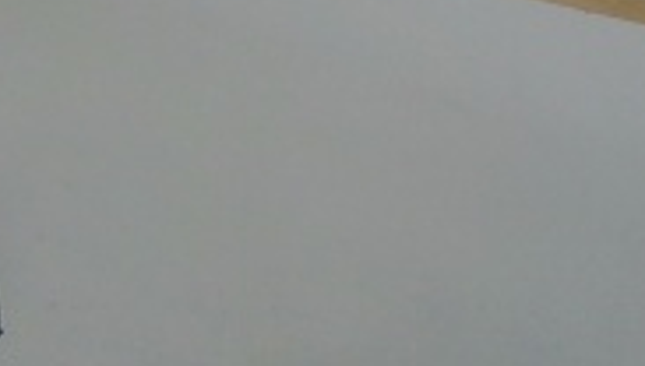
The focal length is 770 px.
- How far back is the surface at x=297, y=86 relative to the surface at x=230, y=364, as seen by the camera?
a) 26.1 centimetres b) 12.8 centimetres c) 9.0 centimetres d) 18.3 centimetres
- b
- How far back is the surface at x=389, y=160 relative to the surface at x=294, y=269, as seen by the camera?
a) 17.3 centimetres b) 2.8 centimetres c) 9.5 centimetres d) 5.2 centimetres
- d
- How far back is the surface at x=625, y=1 relative to the surface at x=111, y=346, as seen by the camera?
a) 26.9 centimetres b) 14.0 centimetres
- a
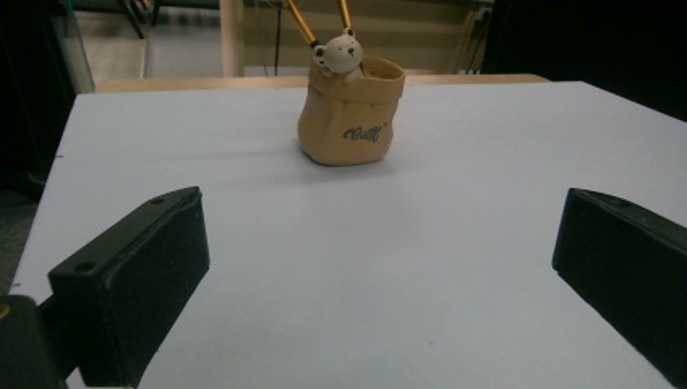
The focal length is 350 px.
- How far back is the surface at x=454, y=112 relative to the surface at x=29, y=268, as seen by the camera?
a) 26.7 centimetres b) 13.3 centimetres c) 6.6 centimetres
- a
- How far back is the surface at x=493, y=55 relative to the surface at x=25, y=221, as seen by the camera?
a) 24.9 centimetres b) 35.6 centimetres c) 17.5 centimetres
- b
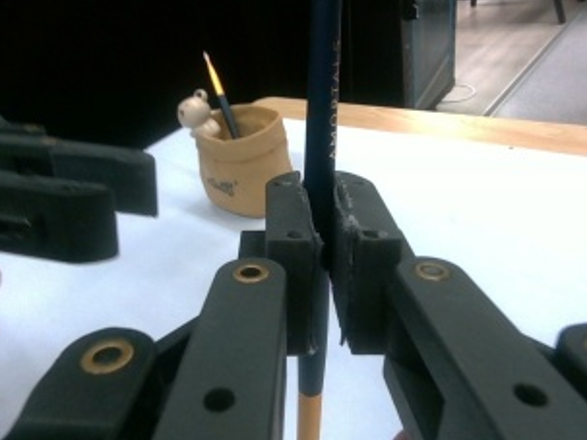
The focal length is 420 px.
- How far back is the surface at x=41, y=367 relative to the surface at x=225, y=326, as seen by the camera?
a) 21.4 centimetres b) 10.5 centimetres
- a
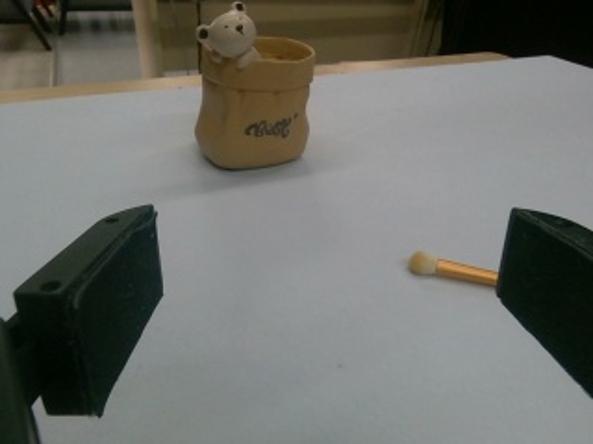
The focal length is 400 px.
- How far back is the surface at x=108, y=143 relative to the surface at x=182, y=415, as seen by the camera?
a) 3.4 centimetres b) 16.2 centimetres c) 7.4 centimetres d) 1.6 centimetres
- b
